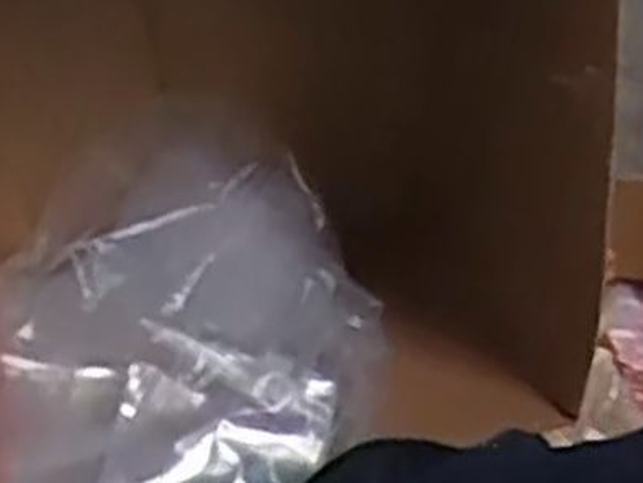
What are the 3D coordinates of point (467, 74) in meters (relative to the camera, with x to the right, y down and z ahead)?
(0.047, -0.054, 0.426)

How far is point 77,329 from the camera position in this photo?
1.457 ft

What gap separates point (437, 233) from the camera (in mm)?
505

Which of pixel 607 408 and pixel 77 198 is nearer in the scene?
pixel 77 198

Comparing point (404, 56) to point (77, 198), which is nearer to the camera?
point (404, 56)

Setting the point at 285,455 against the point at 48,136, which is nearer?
the point at 285,455

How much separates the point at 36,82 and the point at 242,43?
3.37 inches

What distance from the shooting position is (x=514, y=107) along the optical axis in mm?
426

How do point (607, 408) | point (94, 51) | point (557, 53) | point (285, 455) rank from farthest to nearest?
point (607, 408)
point (94, 51)
point (285, 455)
point (557, 53)

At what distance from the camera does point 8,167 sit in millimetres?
513

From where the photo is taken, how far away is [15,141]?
0.514 meters

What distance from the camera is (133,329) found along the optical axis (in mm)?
440

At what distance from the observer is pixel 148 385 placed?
16.79 inches

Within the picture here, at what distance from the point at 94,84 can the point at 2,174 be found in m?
0.050

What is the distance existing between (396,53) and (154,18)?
0.345 ft

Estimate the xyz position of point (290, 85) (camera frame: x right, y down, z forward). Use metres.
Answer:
(-0.012, -0.058, 0.489)

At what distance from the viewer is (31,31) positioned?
50.0 cm

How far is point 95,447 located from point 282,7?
0.163 m

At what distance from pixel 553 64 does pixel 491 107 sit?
1.73 inches

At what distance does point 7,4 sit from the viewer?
493 millimetres

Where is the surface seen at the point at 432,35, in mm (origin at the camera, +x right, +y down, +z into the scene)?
(36, -66, 421)

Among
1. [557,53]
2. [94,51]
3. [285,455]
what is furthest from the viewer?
[94,51]

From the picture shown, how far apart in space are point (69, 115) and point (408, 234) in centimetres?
14.1
